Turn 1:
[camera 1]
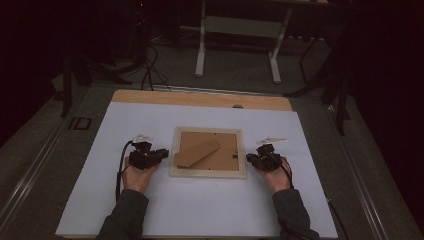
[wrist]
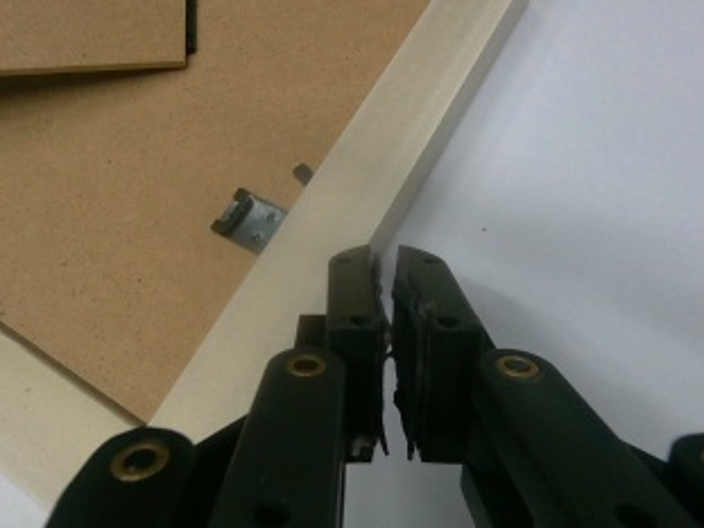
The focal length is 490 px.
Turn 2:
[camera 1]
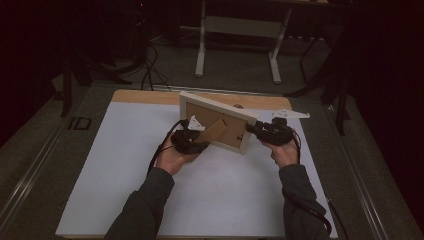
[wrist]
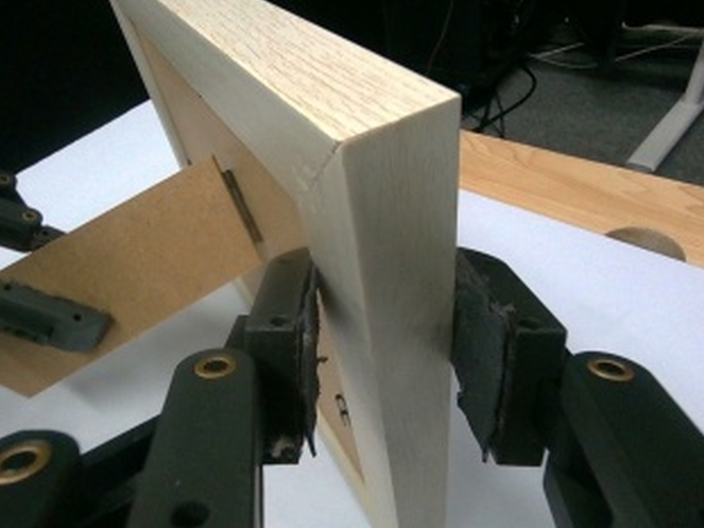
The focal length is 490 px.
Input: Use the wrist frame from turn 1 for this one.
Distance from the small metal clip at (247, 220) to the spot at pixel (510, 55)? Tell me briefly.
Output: Estimated: 11 cm.
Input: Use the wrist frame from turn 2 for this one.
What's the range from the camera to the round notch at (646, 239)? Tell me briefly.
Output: The camera is 33 cm from the round notch at (646, 239).
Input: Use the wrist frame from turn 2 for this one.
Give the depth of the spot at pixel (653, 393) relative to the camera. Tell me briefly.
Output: 6 cm.
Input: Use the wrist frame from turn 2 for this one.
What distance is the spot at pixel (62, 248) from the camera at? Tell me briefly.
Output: Estimated at 20 cm.
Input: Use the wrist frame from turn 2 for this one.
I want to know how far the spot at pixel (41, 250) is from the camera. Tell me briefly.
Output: The spot at pixel (41, 250) sits about 20 cm away.
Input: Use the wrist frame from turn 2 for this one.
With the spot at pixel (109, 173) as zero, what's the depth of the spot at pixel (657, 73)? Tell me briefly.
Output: Something like 116 cm.
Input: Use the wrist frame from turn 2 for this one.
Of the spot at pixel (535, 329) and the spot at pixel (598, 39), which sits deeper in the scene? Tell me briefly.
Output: The spot at pixel (598, 39) lies farther out.
